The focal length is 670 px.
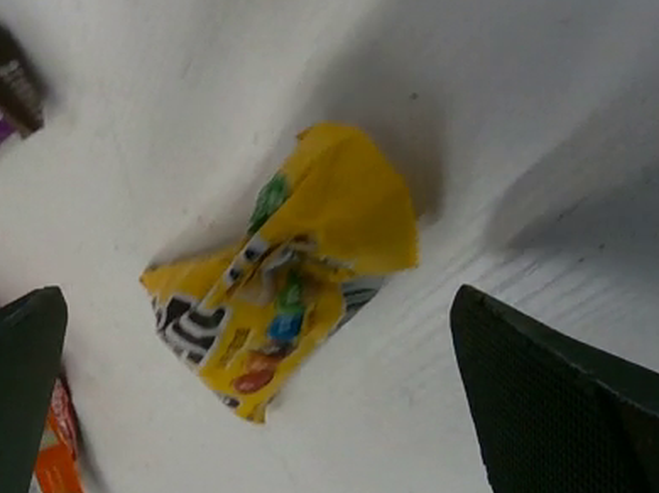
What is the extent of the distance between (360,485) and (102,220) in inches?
4.98

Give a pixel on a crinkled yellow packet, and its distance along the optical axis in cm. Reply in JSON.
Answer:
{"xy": [281, 270], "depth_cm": 15.1}

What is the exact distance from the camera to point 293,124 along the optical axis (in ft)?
0.55

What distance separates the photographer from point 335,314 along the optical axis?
0.560 feet

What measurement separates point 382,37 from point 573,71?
0.130 ft

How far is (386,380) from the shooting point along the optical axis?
200mm

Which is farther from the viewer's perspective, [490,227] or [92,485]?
[92,485]

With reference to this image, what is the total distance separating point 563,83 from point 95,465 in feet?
0.95

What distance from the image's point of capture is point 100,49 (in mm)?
182

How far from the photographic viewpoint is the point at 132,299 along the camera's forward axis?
0.24 meters

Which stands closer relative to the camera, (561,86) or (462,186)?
(561,86)

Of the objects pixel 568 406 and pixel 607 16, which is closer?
pixel 568 406

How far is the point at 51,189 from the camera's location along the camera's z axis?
227 millimetres

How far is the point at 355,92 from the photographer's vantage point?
155 mm

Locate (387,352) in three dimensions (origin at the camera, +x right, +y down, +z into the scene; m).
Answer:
(0.016, 0.030, 0.194)

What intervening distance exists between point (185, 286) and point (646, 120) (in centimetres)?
11.5

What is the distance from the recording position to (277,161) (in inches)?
6.90

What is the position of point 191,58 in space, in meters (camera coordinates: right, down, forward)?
(-0.036, -0.050, 0.170)
